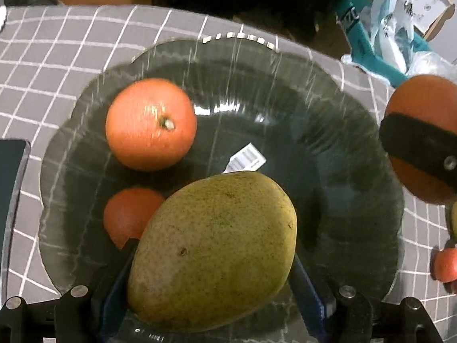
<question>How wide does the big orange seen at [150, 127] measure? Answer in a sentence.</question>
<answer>The big orange seen at [150, 127] has a width of 2.3 inches.</answer>
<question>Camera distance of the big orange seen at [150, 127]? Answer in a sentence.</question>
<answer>Looking through the camera, the big orange seen at [150, 127] is about 5.6 inches away.</answer>
